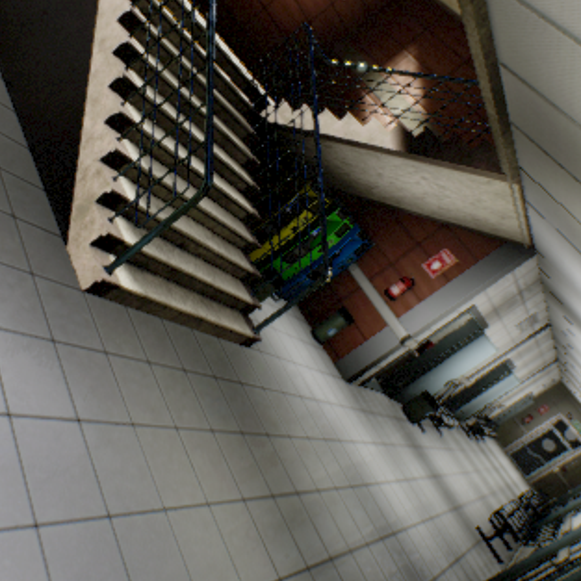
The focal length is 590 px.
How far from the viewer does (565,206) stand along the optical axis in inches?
233

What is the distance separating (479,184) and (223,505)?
4737mm

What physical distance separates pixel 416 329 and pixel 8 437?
23.7 feet

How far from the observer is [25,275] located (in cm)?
355

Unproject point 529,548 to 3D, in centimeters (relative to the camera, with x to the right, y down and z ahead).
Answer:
(400, 426, 1223)

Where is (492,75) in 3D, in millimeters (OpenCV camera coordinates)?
(1523, -1667, 4569)

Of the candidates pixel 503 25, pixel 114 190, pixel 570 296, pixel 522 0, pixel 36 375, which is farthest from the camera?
pixel 570 296

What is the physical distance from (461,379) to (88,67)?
37.5 feet

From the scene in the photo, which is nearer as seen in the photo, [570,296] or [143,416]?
[143,416]

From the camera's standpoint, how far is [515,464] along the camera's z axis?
25450 mm

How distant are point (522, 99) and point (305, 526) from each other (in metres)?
3.65

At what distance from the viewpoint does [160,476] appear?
368cm

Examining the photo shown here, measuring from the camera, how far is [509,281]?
978 cm

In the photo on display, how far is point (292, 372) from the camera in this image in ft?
24.3

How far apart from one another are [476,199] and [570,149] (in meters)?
3.13

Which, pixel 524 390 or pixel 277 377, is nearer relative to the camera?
pixel 277 377

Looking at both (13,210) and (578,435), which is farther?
(578,435)

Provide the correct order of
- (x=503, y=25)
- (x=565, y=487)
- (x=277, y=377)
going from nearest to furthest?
(x=503, y=25), (x=277, y=377), (x=565, y=487)

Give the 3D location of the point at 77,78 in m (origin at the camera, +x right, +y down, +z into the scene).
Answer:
(-1.88, -1.85, 4.78)

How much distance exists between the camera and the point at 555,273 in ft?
29.4

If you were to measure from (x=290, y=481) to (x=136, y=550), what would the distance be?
7.77 feet

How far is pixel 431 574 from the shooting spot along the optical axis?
7244mm

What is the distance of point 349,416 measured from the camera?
8452 mm
